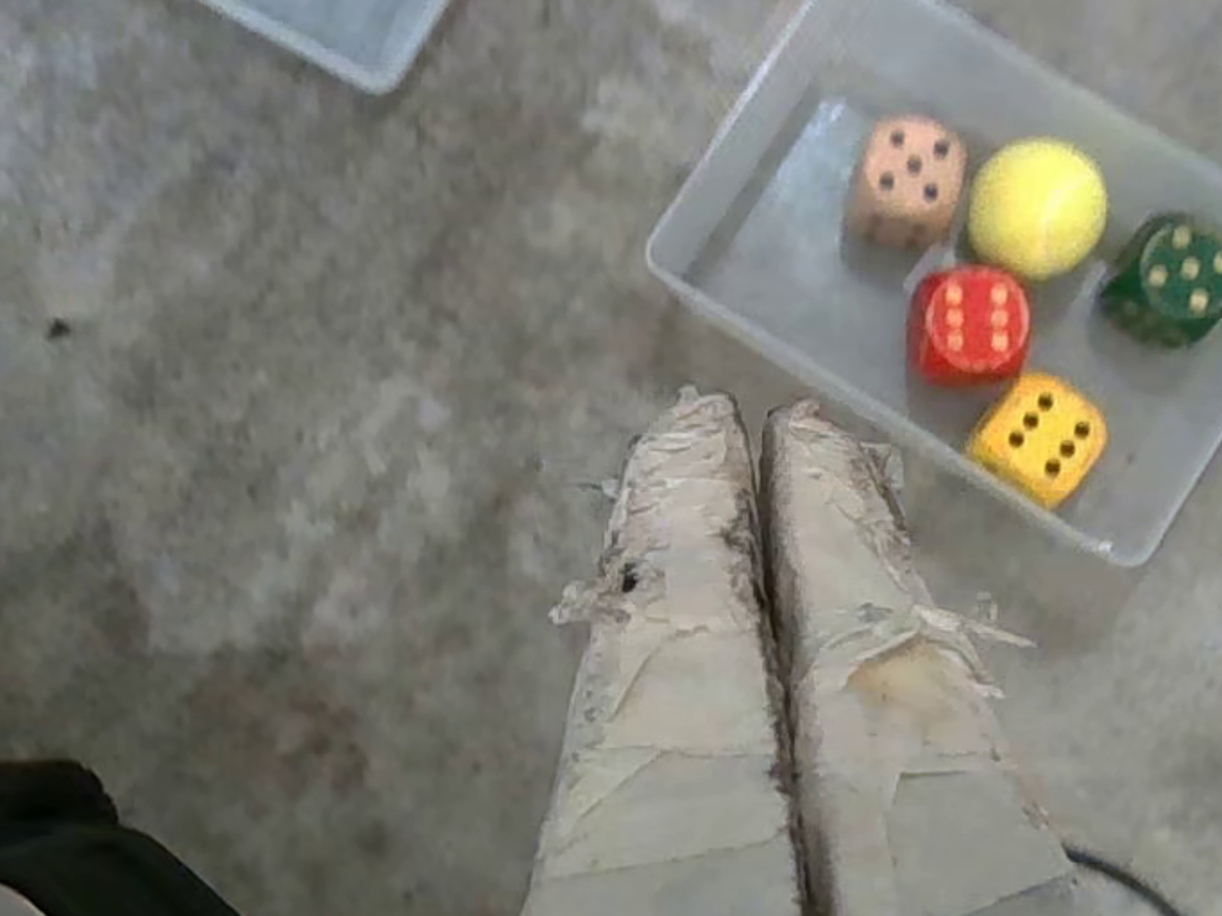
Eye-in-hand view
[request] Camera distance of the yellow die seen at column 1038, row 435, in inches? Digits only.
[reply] 20.6
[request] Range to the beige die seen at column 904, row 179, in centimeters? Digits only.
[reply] 53.5
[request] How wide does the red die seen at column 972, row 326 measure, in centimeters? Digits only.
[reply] 5.5
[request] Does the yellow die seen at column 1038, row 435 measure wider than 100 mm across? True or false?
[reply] false
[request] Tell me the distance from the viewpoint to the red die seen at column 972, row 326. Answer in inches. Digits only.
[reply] 20.8
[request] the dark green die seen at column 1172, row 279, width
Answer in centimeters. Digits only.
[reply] 5.5
